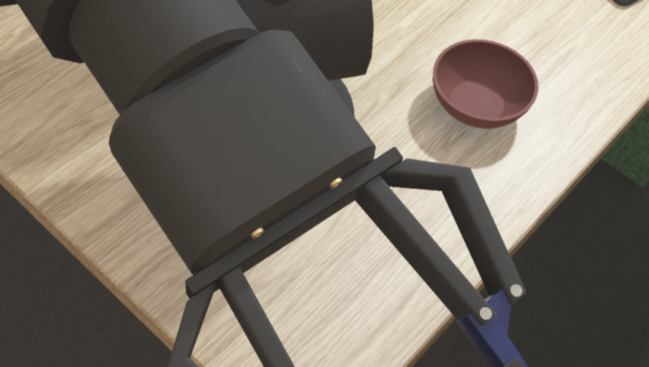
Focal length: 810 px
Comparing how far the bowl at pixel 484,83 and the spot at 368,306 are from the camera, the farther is the bowl at pixel 484,83.
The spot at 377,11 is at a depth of 75.0 centimetres.
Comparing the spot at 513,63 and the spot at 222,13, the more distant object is the spot at 513,63.
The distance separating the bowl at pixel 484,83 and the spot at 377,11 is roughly 12.4 centimetres.
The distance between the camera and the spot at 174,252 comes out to 59.7 centimetres.
